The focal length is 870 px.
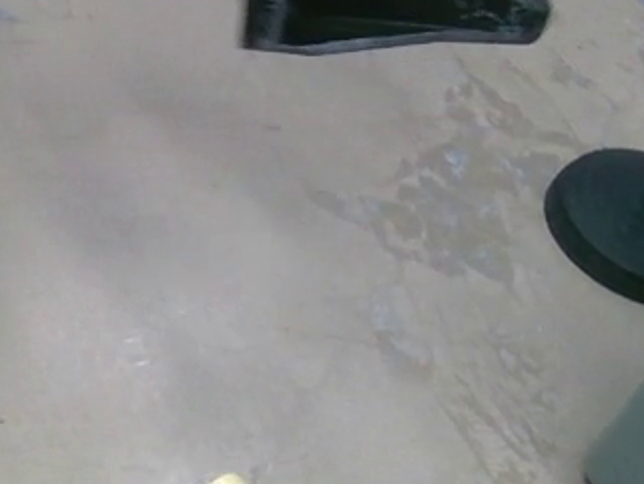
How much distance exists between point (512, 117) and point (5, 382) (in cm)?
36.0

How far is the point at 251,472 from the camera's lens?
0.373 metres

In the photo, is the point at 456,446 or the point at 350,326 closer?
the point at 456,446

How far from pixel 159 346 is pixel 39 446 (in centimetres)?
7.7

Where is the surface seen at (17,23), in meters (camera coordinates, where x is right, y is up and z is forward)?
(-0.191, 0.138, 0.537)

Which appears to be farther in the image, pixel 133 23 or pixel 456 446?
pixel 133 23

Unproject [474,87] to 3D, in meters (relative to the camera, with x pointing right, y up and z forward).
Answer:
(0.092, 0.096, 0.598)

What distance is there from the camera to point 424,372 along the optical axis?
43.3 centimetres

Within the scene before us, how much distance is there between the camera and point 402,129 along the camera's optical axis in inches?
21.74

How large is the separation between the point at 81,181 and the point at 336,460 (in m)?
0.202

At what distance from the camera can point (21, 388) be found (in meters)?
0.370

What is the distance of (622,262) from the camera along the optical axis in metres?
0.496

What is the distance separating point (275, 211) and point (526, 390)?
0.514 feet

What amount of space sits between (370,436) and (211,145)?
0.644ft

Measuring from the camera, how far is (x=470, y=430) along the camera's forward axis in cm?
41.8

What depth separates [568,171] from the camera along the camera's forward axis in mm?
541

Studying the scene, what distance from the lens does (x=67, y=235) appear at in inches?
17.12

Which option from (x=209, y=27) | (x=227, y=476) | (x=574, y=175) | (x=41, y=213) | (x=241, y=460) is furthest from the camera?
(x=209, y=27)

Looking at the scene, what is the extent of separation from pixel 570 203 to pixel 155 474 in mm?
284

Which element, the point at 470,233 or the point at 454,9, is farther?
the point at 470,233

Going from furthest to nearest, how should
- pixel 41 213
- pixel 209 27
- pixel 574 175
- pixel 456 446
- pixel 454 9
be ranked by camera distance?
1. pixel 209 27
2. pixel 574 175
3. pixel 41 213
4. pixel 456 446
5. pixel 454 9

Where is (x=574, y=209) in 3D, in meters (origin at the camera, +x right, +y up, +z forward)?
(0.134, 0.015, 0.517)

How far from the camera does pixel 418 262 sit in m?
0.482
